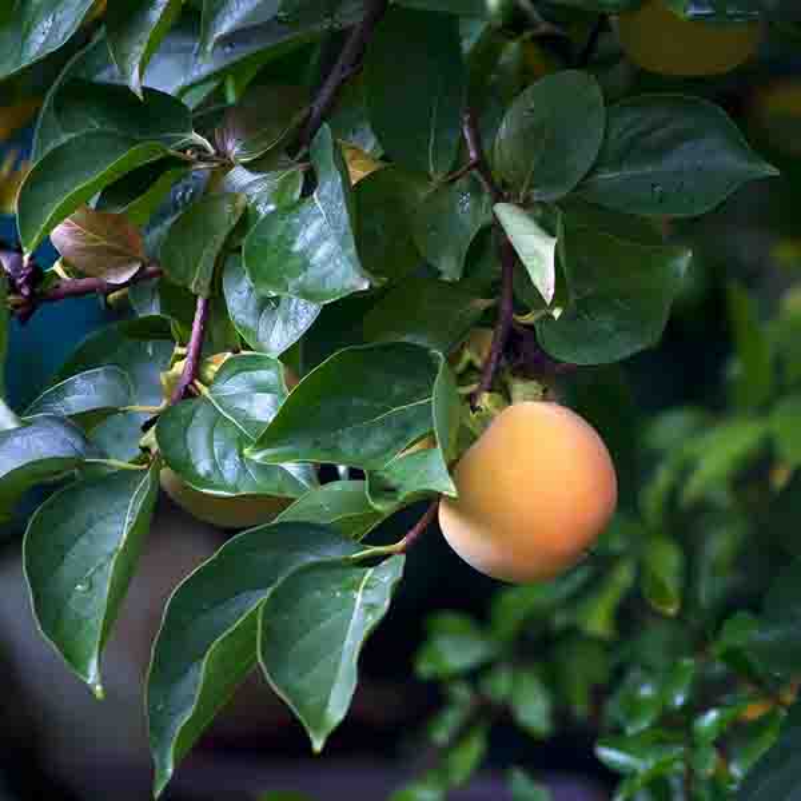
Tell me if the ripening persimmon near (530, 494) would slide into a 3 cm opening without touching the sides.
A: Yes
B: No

B

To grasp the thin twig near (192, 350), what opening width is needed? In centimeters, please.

0.5 cm.

